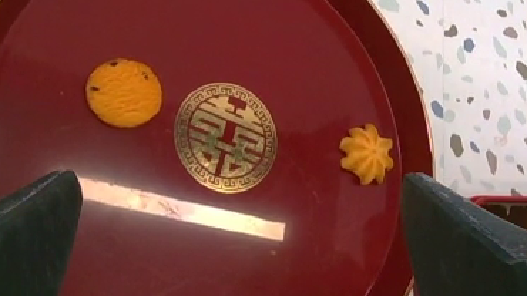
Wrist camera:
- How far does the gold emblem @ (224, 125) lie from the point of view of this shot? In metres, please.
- about 0.350 metres
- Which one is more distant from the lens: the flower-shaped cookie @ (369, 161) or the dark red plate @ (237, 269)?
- the flower-shaped cookie
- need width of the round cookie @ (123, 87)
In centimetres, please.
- about 4.3 centimetres
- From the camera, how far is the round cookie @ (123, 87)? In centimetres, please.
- about 31.7 centimetres
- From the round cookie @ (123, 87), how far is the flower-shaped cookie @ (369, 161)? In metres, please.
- about 0.175 metres
